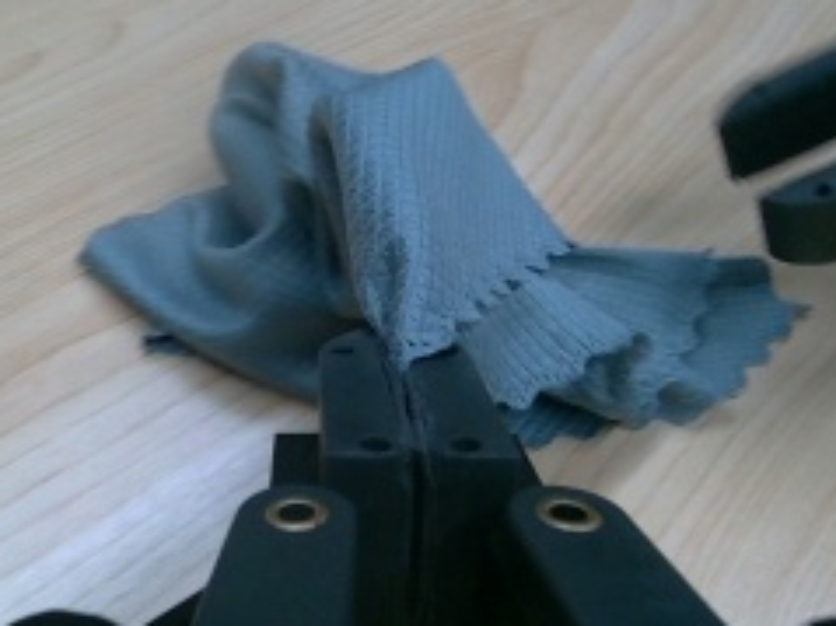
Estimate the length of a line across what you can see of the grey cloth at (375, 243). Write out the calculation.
Actual span ≈ 12.7 cm
Edges: (213, 142), (659, 419)
Span in pixels = sqrt((659 - 213)^2 + (419 - 142)^2) = 525 px
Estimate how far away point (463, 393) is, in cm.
9.5
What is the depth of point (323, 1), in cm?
29.3
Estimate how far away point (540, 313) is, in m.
0.15
